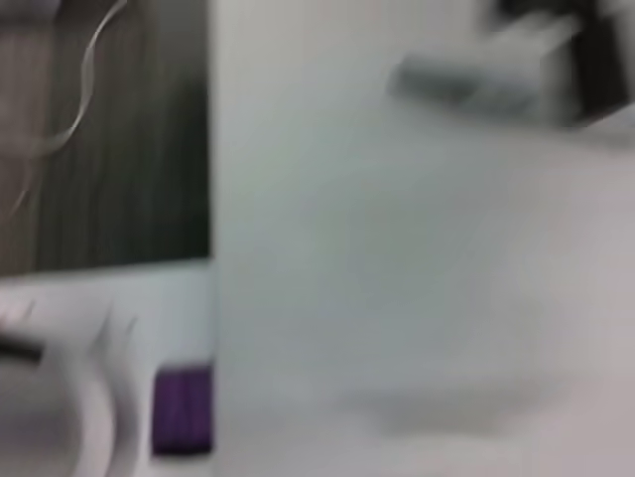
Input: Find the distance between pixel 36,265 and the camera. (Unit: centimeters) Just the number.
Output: 115.7
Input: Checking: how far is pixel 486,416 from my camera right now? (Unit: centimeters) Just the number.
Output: 24.6
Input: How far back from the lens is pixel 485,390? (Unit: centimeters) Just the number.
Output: 24.9
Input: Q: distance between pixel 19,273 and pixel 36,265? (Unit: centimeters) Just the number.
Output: 3.4
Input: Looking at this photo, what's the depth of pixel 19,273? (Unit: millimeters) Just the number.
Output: 1154
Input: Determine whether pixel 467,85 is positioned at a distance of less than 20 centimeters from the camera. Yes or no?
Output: no
